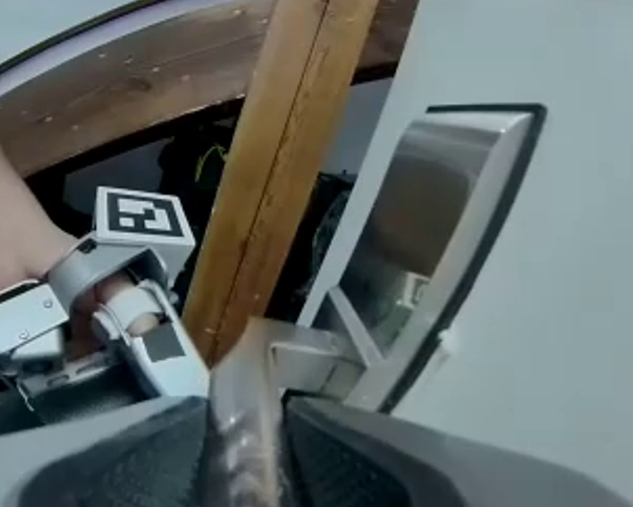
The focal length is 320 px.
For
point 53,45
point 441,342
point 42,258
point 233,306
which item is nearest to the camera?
point 441,342

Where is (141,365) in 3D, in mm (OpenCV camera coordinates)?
(-84, 57, 135)

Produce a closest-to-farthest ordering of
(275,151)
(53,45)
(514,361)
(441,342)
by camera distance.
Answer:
(514,361)
(441,342)
(275,151)
(53,45)

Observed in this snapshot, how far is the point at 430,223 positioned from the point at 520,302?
4.3 cm

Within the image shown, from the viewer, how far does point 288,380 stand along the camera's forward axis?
0.139m

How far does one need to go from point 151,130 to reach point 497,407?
672mm

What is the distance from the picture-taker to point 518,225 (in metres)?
0.093

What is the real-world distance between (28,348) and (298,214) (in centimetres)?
44.3

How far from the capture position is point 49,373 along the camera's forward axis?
13.0 centimetres

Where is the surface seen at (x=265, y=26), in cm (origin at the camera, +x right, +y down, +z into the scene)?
(-8.0, -42.9, 51.2)

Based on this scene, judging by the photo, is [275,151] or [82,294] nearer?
[82,294]

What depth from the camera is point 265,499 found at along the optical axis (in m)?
0.087

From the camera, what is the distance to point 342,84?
18.29 inches

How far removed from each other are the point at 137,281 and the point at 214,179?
870 mm

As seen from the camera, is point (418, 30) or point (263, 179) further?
point (263, 179)

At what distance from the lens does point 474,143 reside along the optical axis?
10.3cm

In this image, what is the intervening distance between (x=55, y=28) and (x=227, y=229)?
75.52 inches

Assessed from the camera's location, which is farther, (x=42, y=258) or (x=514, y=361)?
(x=42, y=258)

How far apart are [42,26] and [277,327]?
7.381ft

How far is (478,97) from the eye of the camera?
0.115m

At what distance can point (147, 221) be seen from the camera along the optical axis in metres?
0.181

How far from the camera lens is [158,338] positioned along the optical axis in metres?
0.145

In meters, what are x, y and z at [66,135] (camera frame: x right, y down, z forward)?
(-0.485, -0.238, 0.476)
